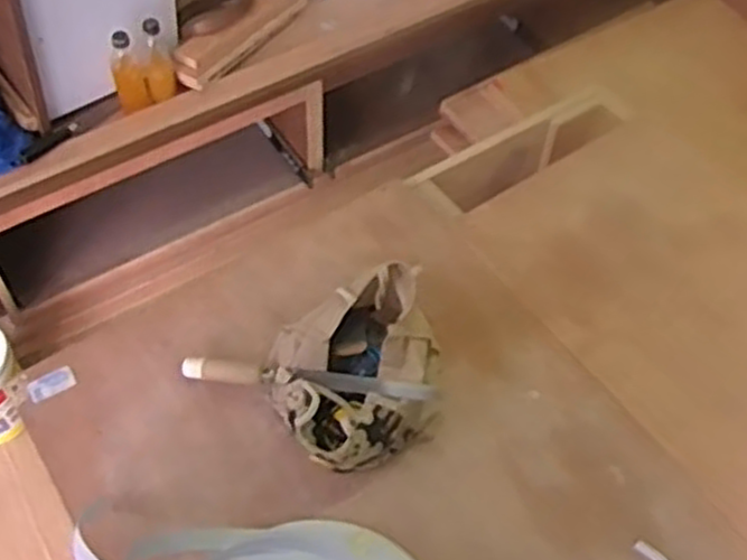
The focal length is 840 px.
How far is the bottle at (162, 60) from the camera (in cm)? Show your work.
Endpoints: (149, 18), (165, 101)
Real size ≈ 15.8 cm
Apparent size = √((165 - 149)² + (101 - 18)²) = 85 px
Depth = focal length × real size / apparent size = 840 × 15.8 / 85 = 156.1 cm
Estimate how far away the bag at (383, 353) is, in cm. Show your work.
Endpoints: (366, 271), (365, 468)
Real size ≈ 21.8 cm
Apparent size = √((366 - 365)² + (468 - 271)²) = 197 px
Depth = focal length × real size / apparent size = 840 × 21.8 / 197 = 93.0 cm
